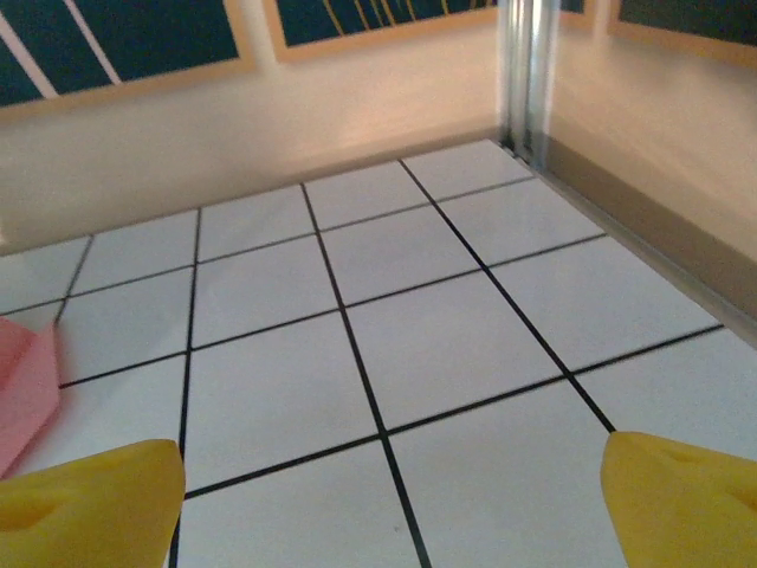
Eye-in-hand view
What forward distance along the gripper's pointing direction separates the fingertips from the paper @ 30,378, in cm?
approx. 16.7 cm
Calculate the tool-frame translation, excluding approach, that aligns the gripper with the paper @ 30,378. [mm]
left by 222 mm and down by 108 mm
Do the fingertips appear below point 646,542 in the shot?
no
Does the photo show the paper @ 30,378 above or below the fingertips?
above
